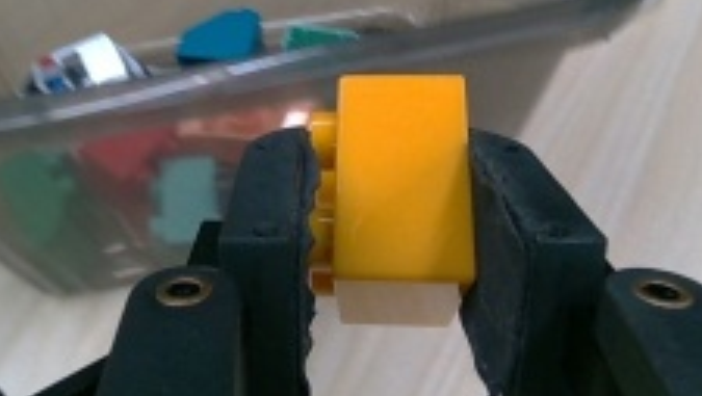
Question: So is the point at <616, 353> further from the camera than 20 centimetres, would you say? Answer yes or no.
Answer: No.

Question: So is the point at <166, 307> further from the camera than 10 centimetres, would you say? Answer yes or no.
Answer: No.

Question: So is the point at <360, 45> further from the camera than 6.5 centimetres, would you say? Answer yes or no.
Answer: Yes.

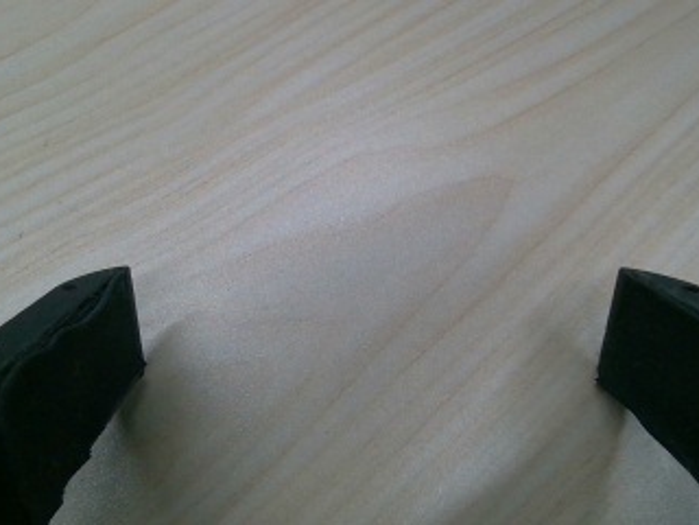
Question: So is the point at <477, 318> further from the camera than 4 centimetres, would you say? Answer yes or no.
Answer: Yes.

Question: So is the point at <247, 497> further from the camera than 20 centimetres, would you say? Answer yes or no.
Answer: No.

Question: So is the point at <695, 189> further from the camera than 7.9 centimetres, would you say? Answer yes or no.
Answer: Yes.

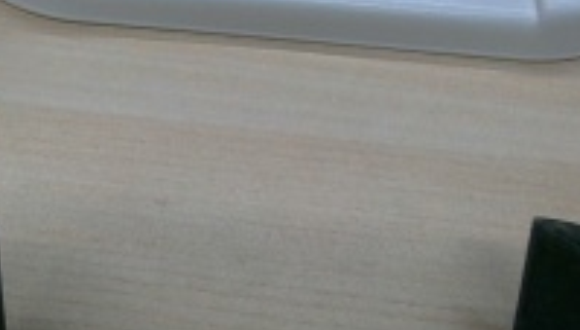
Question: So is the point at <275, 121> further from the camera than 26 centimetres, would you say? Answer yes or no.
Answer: No.

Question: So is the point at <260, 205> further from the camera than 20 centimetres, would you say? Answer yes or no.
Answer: No.

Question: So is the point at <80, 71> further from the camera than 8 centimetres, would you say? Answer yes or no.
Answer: Yes.

